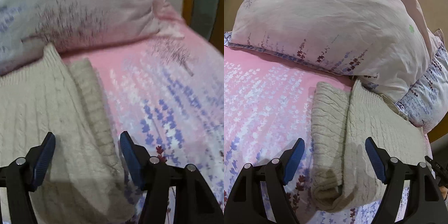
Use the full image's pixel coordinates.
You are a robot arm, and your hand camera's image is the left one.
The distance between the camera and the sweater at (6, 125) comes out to 114 millimetres.
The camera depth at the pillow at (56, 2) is 130 millimetres.
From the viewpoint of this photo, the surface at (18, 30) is 138 millimetres away.
